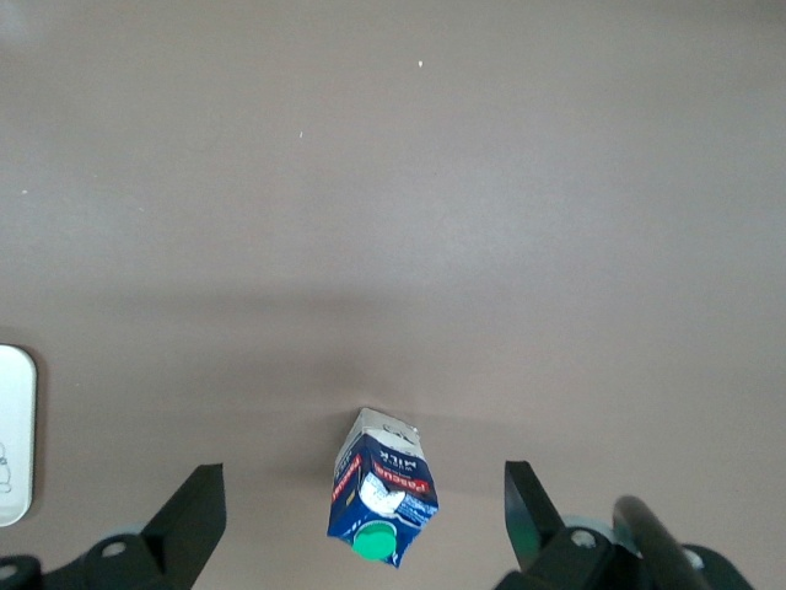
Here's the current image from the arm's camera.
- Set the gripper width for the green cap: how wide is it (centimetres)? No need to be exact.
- 3 cm
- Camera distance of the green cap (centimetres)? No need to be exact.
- 37 cm
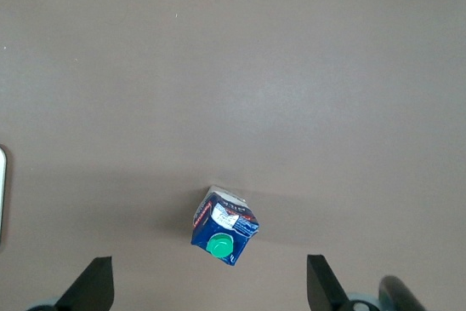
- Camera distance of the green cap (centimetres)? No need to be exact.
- 42 cm
